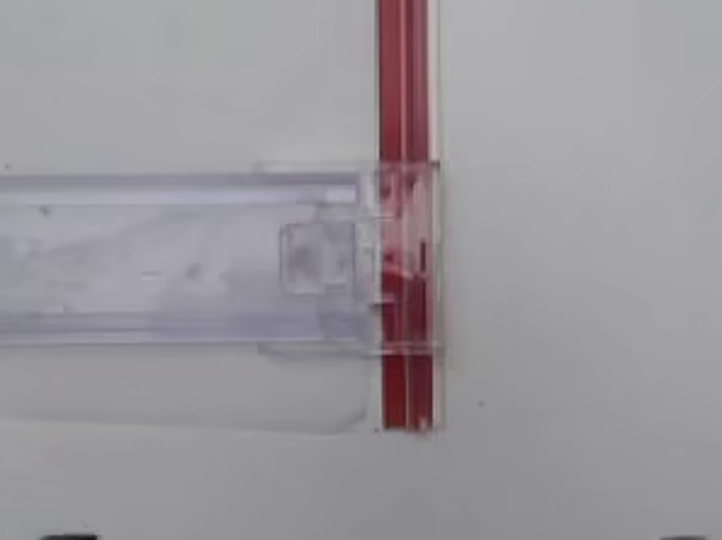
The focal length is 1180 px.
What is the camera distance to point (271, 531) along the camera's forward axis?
24.6 centimetres

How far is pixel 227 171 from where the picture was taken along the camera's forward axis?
0.783 feet

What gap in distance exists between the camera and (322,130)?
0.779 feet

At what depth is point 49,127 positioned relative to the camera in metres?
0.239

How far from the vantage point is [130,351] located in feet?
0.797

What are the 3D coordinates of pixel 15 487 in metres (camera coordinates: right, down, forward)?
(-0.071, 0.045, 0.246)

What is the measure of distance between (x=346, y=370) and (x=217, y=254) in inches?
1.39

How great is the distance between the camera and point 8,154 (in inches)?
9.44

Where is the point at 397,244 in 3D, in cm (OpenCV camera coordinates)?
(0.7, -0.5, 23.8)

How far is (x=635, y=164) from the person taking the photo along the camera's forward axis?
23.7cm

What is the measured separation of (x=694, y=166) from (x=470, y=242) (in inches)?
1.85

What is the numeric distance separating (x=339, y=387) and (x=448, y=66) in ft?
0.224

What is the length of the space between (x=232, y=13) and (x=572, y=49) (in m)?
0.068

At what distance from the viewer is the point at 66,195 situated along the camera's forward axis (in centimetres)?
24.0

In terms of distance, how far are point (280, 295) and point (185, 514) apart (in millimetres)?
50

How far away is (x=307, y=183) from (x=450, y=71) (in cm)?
3.6

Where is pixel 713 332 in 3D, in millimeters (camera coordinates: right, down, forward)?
(72, 13, 239)

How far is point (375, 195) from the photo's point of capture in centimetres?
23.7
